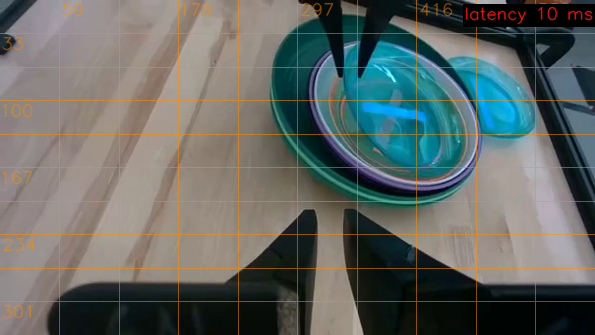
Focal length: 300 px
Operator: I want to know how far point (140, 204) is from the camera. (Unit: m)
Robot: ~0.276 m
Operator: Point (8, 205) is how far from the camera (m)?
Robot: ~0.254 m
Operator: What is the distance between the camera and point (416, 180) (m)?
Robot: ~0.280 m
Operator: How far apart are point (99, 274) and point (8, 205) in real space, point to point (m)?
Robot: ~0.102 m
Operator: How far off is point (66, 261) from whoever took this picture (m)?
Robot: ~0.241 m
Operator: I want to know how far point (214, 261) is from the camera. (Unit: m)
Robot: ~0.265 m
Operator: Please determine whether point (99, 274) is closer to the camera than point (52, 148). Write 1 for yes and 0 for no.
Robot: 1
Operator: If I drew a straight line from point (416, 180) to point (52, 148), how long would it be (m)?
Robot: ~0.347 m
